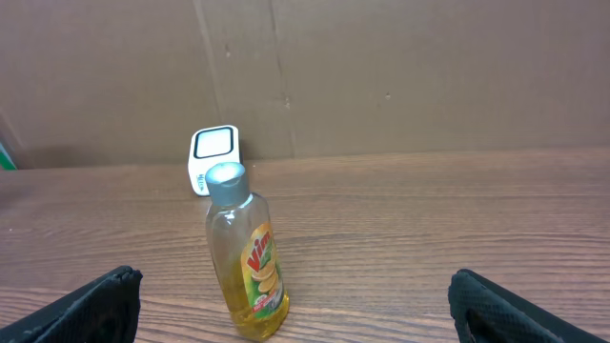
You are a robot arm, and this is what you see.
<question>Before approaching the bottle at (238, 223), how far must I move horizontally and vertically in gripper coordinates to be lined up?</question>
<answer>Left by 50 mm, then down by 66 mm.</answer>
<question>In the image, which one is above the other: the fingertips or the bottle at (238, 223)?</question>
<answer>The bottle at (238, 223).</answer>
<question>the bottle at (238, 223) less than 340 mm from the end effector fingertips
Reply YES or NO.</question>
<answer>YES.</answer>
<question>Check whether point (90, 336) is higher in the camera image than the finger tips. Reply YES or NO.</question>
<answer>NO.</answer>
